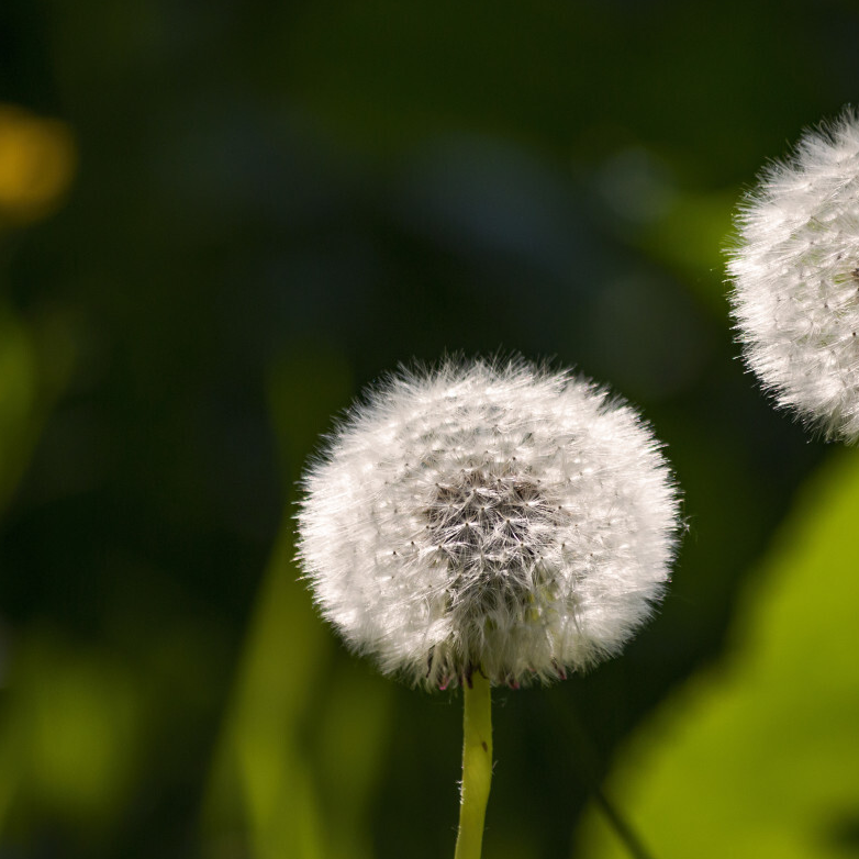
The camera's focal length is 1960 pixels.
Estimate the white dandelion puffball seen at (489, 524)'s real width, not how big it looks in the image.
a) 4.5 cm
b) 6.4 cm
a)
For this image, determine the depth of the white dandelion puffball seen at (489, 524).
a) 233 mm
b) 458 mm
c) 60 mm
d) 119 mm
a)
